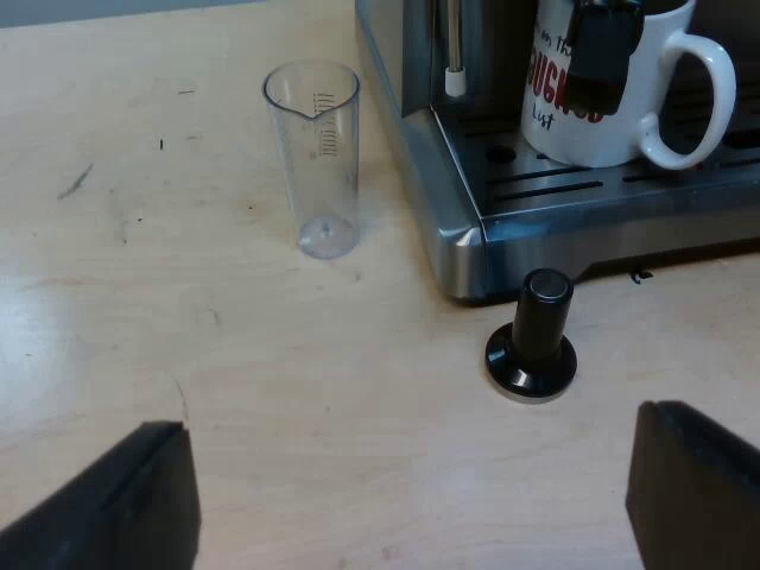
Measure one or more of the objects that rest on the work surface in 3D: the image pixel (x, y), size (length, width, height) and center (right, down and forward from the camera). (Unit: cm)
black coffee tamper: [530, 358], [4.6, 3.5, 7.0], [8.0, 2.7, 36.5] cm

